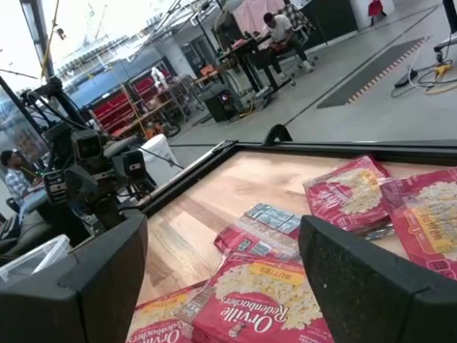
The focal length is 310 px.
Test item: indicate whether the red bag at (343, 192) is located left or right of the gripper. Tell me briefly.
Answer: Confirmed: right.
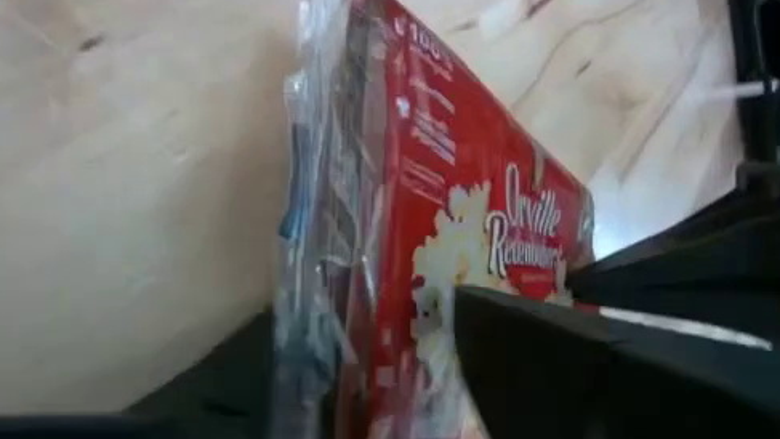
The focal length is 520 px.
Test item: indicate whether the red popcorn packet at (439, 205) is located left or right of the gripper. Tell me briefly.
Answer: Confirmed: right.
